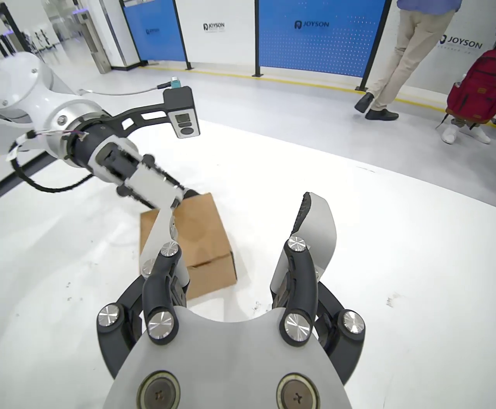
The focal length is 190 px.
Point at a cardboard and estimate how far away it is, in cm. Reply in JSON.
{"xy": [207, 253], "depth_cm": 16.7}
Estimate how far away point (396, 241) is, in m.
0.232
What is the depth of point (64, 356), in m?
0.184
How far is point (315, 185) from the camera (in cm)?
31.1
